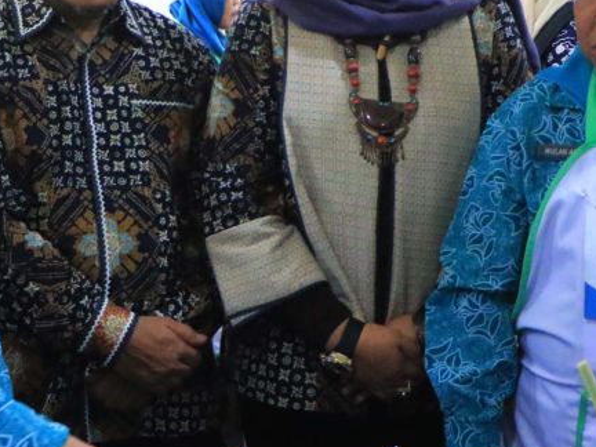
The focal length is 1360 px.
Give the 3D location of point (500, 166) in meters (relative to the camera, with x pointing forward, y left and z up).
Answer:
(1.92, -0.28, 0.08)

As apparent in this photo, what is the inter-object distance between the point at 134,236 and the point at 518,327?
0.60 metres

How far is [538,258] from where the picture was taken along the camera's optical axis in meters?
1.86

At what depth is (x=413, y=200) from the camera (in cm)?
209

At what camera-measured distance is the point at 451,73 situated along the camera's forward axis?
2.13m

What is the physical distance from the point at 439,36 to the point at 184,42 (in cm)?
41

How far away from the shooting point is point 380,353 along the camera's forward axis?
2028 millimetres

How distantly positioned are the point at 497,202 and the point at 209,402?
602 mm

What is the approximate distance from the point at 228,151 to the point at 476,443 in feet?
1.89

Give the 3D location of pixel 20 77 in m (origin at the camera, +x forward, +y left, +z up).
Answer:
(2.07, 0.43, 0.22)

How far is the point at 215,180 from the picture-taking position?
2.09 meters

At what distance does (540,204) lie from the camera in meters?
1.87

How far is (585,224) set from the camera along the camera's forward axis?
1782 millimetres

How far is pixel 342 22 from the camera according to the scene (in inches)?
83.1

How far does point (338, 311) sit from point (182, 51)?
1.65 feet

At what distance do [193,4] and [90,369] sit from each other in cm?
219

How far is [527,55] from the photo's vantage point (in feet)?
7.35

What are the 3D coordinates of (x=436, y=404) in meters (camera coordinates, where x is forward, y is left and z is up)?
(2.17, -0.22, -0.29)
